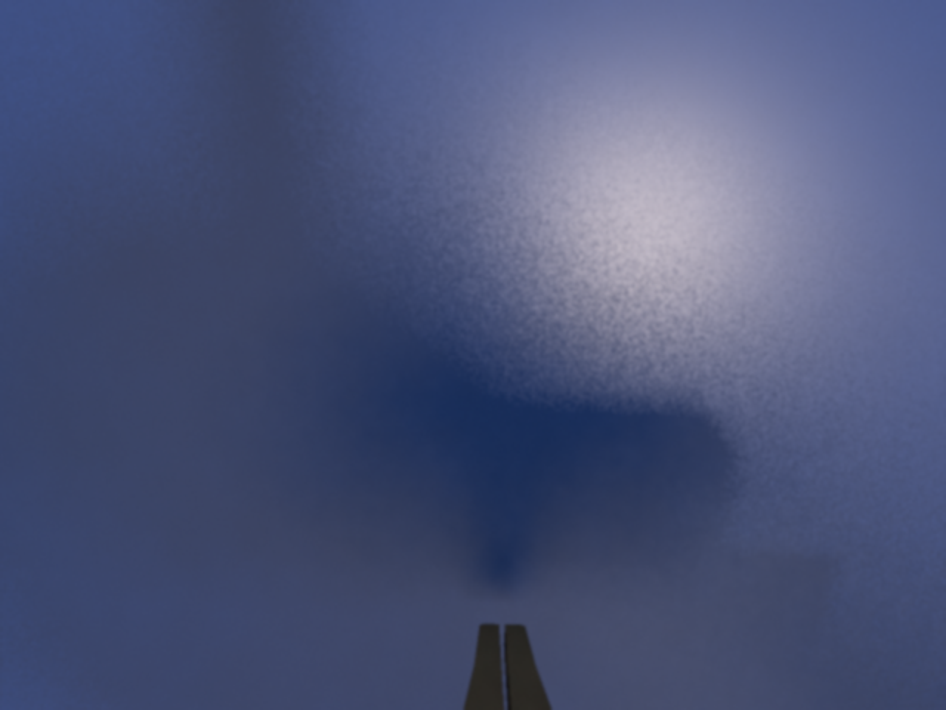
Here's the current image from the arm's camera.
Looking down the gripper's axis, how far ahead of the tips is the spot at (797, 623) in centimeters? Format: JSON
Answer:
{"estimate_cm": 0.5}
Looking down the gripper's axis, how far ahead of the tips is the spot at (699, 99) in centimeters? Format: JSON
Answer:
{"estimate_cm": 1.1}
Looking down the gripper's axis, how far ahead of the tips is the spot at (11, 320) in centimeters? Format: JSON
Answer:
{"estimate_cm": 1.5}
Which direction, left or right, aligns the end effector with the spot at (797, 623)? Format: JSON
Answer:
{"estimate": "right"}
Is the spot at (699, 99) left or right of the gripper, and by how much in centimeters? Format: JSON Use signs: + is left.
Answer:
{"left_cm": -2.8}
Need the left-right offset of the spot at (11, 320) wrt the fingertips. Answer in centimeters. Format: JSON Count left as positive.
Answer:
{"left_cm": 8.0}
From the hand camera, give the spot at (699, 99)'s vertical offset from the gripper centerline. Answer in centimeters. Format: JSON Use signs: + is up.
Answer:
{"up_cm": 8.8}
